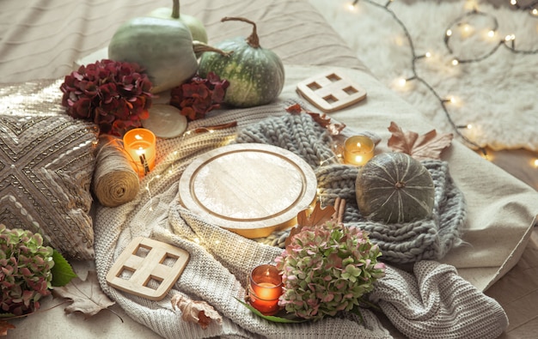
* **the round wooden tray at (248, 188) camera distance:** 1749 mm
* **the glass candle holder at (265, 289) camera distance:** 1535 mm
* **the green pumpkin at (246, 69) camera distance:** 1912 mm
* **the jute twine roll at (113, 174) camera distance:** 1701 mm
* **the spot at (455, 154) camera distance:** 1869 mm
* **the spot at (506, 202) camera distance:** 1752 mm
